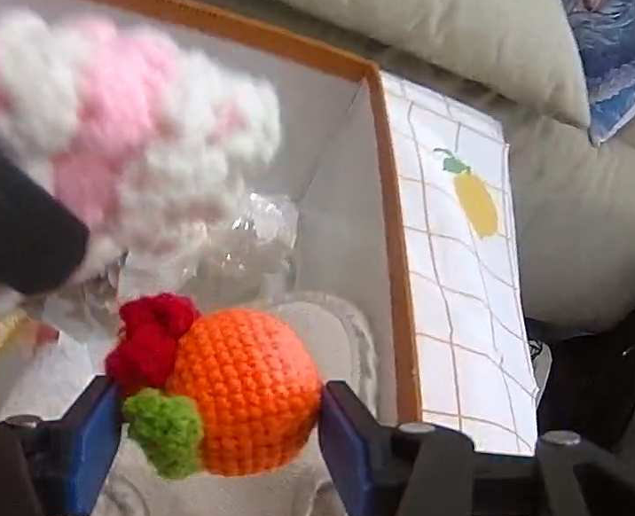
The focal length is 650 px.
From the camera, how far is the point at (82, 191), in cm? 11.5 cm.
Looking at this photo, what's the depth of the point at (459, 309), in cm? 43.3 cm.
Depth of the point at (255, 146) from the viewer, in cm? 13.5 cm.
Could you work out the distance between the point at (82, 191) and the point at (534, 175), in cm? 69.0 cm.
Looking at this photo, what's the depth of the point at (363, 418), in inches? 4.8 in.
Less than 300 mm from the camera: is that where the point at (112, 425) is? Yes.
